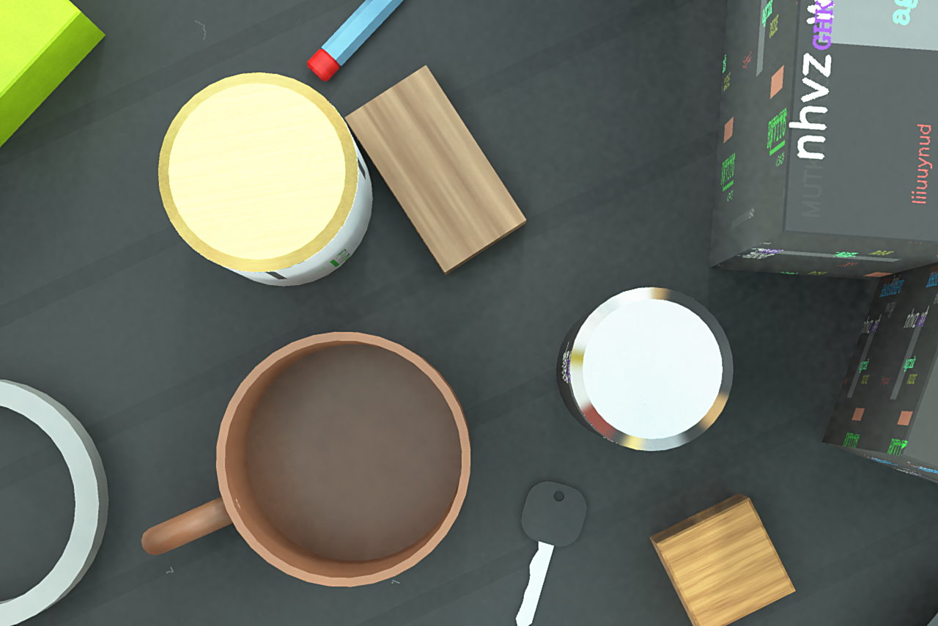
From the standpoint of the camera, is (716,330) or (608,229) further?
(608,229)

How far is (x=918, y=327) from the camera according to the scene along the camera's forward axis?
79.5cm

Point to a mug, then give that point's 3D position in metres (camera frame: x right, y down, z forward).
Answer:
(335,462), at (-0.050, 0.056, 0.911)

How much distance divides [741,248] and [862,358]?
0.105 metres

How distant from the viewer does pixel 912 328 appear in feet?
2.644

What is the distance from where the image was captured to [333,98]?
91.9 centimetres

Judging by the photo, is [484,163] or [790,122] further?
[484,163]

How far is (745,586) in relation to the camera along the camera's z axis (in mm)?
876

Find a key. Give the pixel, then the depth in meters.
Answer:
(549, 533), 0.911 meters

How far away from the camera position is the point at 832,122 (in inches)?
27.57

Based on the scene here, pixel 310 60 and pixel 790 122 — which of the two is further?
pixel 310 60

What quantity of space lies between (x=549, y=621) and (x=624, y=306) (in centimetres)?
17.7

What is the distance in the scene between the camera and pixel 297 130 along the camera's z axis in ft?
2.612

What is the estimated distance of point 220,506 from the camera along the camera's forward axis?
84.2 centimetres

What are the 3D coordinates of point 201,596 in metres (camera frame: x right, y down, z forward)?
(-0.101, 0.107, 0.914)

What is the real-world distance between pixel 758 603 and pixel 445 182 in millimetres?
192

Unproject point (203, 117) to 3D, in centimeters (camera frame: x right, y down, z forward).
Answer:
(-8.7, -6.4, 79.6)

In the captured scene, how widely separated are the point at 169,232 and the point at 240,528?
0.140 metres

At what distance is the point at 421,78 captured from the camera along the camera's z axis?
2.947 feet
